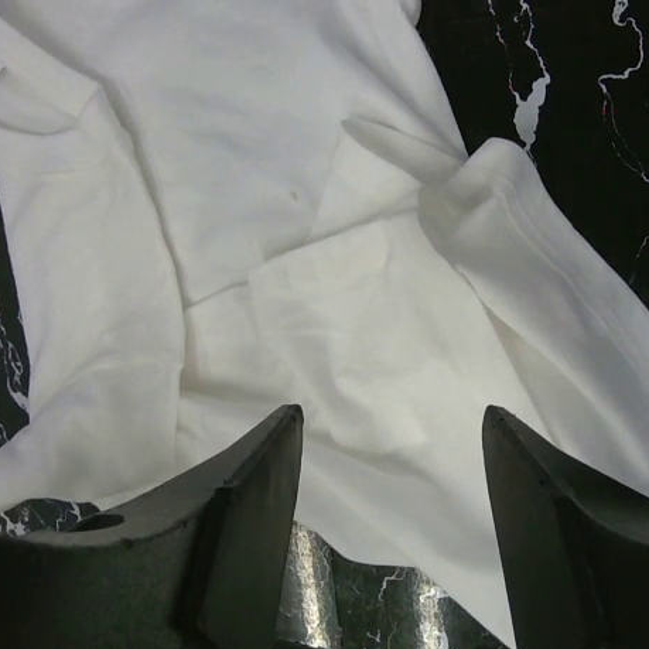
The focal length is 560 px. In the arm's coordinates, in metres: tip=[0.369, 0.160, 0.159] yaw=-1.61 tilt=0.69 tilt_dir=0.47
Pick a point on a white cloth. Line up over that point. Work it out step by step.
White cloth: pixel (393, 283)
Spot straight below the gripper: (485, 324)
Offset right in the picture ≈ -0.045 m
Offset up in the picture ≈ 0.015 m
Picture right, in the arm's axes = (cos(yaw), sin(yaw)) = (cos(-1.61), sin(-1.61)) = (-0.039, -0.999)
Picture up, in the arm's axes = (-sin(yaw), cos(yaw)) = (0.999, -0.039)
Move = offset right * picture right + offset up * picture up = -0.045 * (-0.039, -0.999) + 0.015 * (0.999, -0.039) = (0.017, 0.044) m
New position = tip + move = (0.369, 0.160) + (0.017, 0.044) = (0.386, 0.204) m
Distance to move = sqrt(0.017^2 + 0.044^2) = 0.047 m
Lined up already (within 0.02 m)? 0.047 >= 0.02, so no
